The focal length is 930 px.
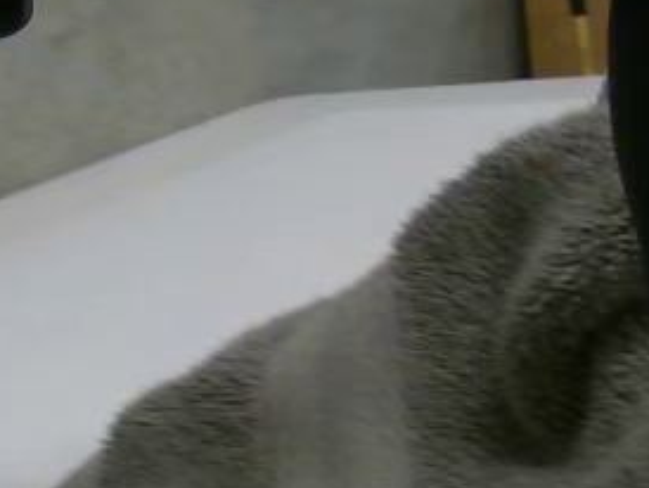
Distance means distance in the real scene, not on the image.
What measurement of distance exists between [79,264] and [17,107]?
30.7 centimetres

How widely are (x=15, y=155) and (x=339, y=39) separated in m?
0.452

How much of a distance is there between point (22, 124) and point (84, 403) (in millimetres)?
494

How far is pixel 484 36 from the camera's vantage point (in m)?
1.338

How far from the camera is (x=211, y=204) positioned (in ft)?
1.876

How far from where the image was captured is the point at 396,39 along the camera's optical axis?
116.6 centimetres

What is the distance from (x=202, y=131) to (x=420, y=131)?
0.875 ft

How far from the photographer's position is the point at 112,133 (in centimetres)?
83.2

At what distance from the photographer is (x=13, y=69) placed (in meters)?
0.751

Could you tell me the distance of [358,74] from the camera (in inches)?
43.83

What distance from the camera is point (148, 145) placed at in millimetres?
842

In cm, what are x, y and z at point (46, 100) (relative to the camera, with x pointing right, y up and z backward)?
(-23.3, 11.9, -77.6)

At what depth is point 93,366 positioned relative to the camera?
35.4cm

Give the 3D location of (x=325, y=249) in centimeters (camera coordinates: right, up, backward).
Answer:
(0.0, -0.3, -43.9)

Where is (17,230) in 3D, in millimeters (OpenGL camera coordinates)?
(-203, 8, -607)

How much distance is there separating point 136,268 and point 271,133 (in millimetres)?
336

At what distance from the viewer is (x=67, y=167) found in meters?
0.792
